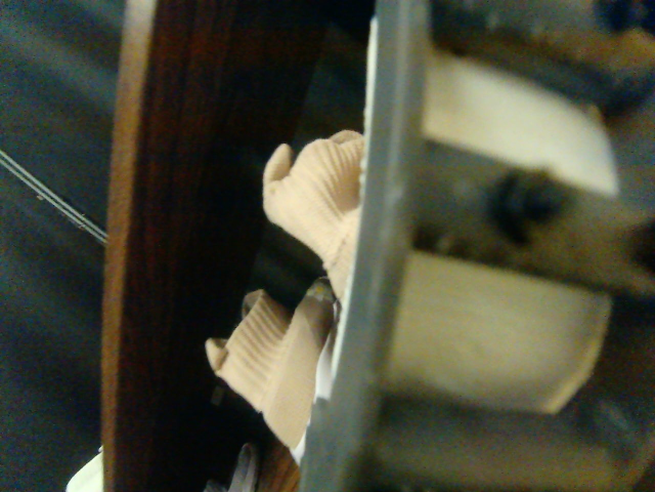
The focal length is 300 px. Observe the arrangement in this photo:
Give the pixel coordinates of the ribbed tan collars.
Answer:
(269,359)

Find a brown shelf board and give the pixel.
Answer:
(175, 246)

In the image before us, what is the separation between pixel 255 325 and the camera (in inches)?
6.74

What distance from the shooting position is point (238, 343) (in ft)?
0.535
